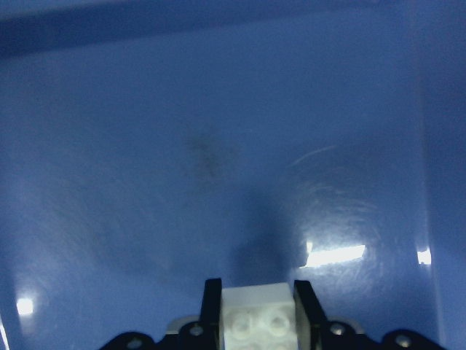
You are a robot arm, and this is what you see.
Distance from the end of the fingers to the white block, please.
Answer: 1.6 centimetres
